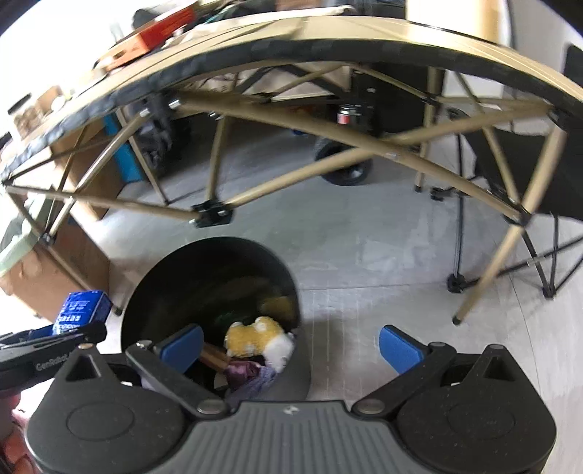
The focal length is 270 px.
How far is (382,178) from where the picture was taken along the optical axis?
0.793 meters

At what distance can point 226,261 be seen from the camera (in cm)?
36.7

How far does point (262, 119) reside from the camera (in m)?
0.200

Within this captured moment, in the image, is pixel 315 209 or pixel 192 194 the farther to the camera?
pixel 192 194

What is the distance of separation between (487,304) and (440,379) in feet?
1.932

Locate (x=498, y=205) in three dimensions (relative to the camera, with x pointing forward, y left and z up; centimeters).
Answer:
(24.3, -23.8, 6.7)

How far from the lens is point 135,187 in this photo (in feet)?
3.204

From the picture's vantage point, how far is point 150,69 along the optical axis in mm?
126

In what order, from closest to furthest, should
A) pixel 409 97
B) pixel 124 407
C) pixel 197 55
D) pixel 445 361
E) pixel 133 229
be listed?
pixel 124 407 < pixel 445 361 < pixel 197 55 < pixel 409 97 < pixel 133 229

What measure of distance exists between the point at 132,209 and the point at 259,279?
204mm

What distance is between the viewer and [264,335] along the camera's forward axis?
17.61 inches

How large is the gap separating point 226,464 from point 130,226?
0.981 metres

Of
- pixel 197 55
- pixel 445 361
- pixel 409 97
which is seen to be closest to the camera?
pixel 445 361

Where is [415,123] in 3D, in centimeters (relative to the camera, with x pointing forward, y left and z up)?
(72.7, -39.5, 44.9)

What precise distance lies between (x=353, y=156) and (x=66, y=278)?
65.8 centimetres

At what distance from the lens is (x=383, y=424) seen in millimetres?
49

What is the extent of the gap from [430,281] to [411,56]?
0.557 m

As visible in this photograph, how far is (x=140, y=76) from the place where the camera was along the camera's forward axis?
116mm

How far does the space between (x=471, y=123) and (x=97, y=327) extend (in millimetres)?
365

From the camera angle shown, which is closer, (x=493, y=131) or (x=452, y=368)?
(x=452, y=368)

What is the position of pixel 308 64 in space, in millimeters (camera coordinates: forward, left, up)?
(543, -40, 495)

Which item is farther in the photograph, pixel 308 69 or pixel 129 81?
pixel 308 69

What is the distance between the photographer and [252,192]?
0.956 feet
